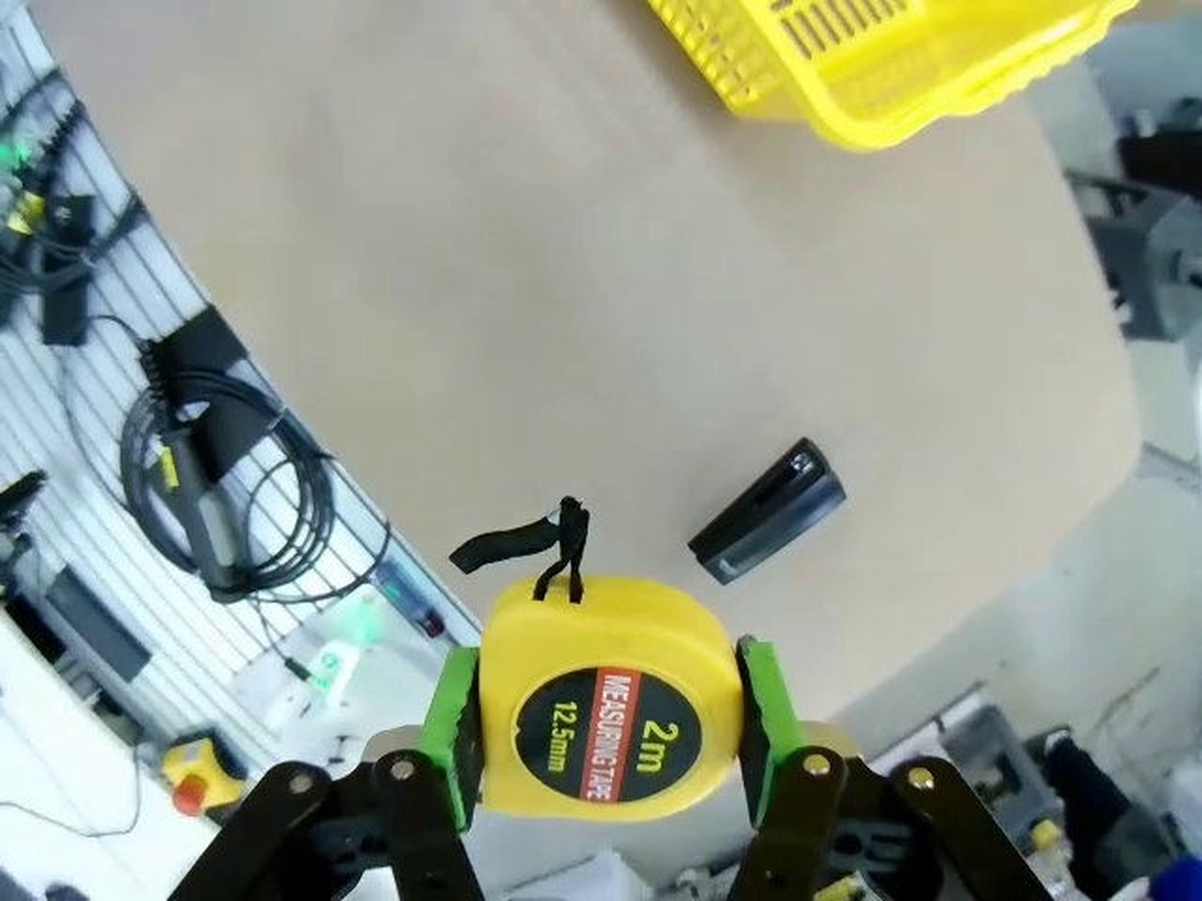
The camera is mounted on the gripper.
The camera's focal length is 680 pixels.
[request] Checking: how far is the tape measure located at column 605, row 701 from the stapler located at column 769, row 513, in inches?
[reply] I get 13.7 inches.
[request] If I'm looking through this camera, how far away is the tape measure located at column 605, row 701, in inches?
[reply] The tape measure located at column 605, row 701 sits about 4.7 inches away.
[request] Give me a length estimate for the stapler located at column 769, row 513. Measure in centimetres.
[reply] Roughly 11.2 centimetres at its longest.
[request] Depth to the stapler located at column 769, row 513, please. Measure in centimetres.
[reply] Roughly 45.0 centimetres.
